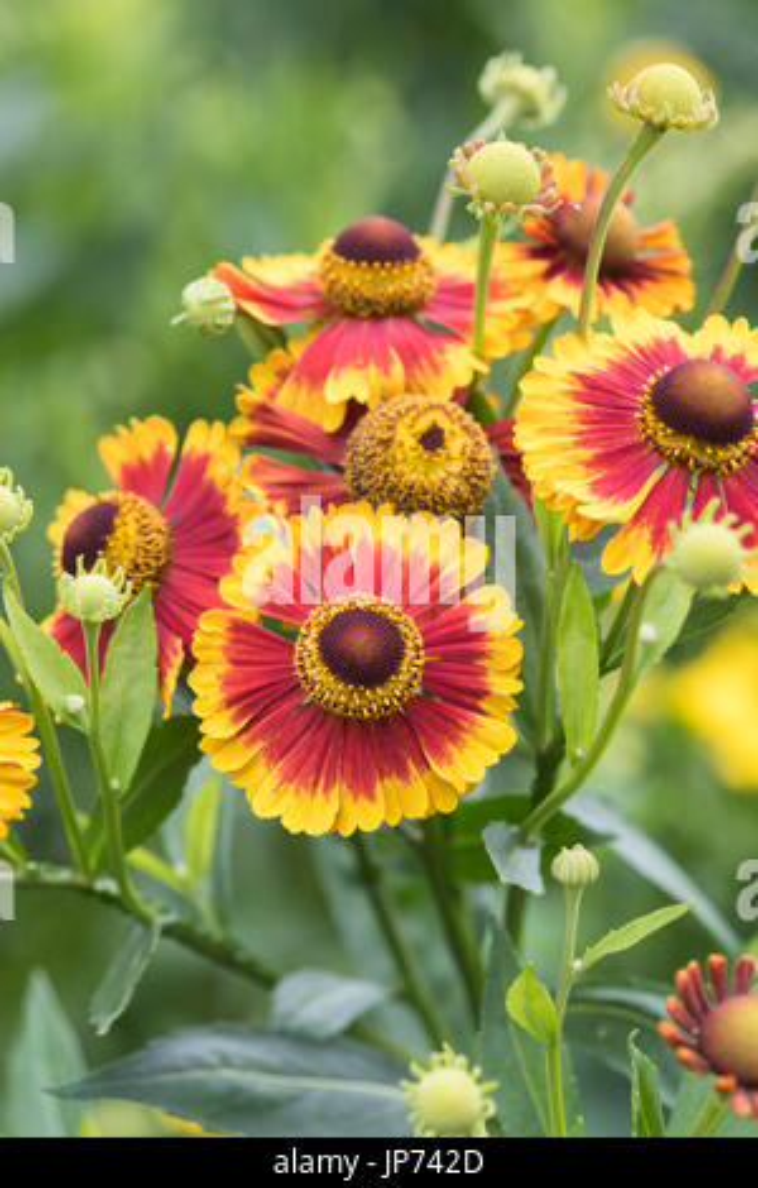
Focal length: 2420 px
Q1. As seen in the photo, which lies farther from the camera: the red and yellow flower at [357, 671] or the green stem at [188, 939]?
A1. green stem

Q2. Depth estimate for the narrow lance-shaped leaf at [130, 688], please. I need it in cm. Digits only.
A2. 34.6

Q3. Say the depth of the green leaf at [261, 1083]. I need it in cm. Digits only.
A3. 38.6

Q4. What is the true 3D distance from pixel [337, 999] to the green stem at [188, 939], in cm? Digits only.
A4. 2.9

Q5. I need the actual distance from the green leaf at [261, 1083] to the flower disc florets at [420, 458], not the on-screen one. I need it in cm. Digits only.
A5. 10.7

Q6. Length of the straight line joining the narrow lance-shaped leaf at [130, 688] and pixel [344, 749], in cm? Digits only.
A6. 3.2

